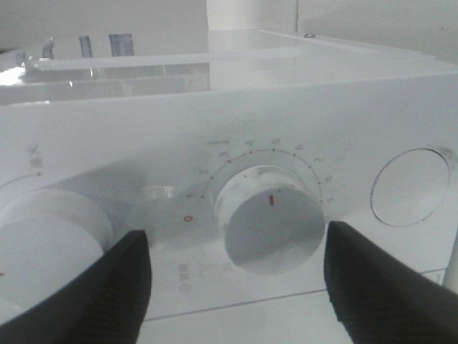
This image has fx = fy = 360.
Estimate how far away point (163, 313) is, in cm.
15.1
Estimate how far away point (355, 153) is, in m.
0.134
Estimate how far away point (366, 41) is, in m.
0.243
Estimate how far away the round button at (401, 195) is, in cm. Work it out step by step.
Physical size ≈ 3.5 cm
Edges: (378, 219), (441, 155)
Size in pixels = √((441 − 378)² + (219 − 155)²) = 90 px
Distance from the camera = focal length × physical size / size in pixels = 360 × 3.5 / 90 = 14.0 cm
